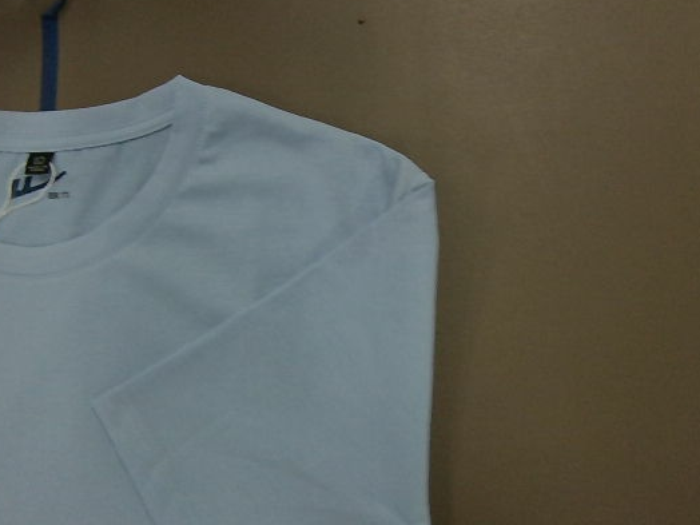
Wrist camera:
<question>How far away does point (156, 168) sit from the point where this was shot?</question>
<answer>approx. 13.7 in</answer>
<question>how far point (67, 345) from point (0, 132)</question>
<answer>approx. 5.2 in</answer>
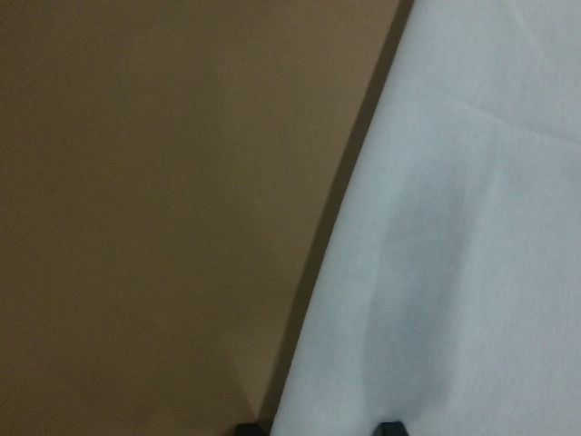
<question>How far away does point (211, 161) sit from the point where this was shot?</question>
<answer>approx. 5.9 in</answer>
<question>how far point (301, 217) from point (558, 247)</question>
<answer>approx. 3.8 in</answer>
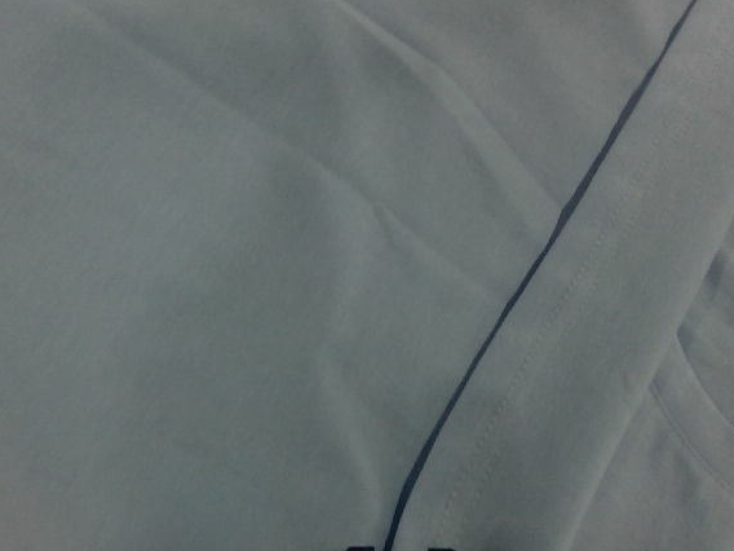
<question>How far away does point (692, 80) sit from the point where this was shot?</question>
<answer>approx. 8.8 in</answer>
<question>how far point (136, 188) from point (692, 80)</question>
<answer>approx. 7.9 in</answer>
